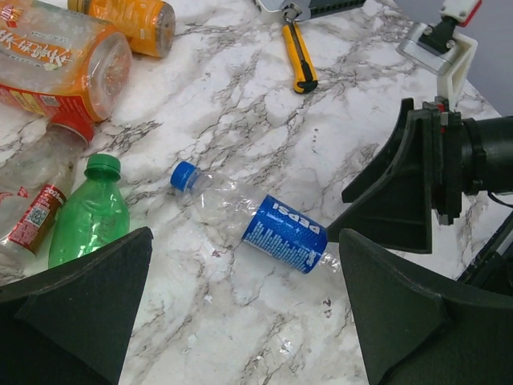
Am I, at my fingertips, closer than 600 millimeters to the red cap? Yes.
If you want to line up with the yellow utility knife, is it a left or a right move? Right.
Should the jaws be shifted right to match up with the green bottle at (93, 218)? No.
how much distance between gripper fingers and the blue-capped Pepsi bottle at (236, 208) 187 millimeters.
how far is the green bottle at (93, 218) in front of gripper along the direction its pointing 74 millimeters.
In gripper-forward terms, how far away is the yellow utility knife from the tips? 339 millimeters.
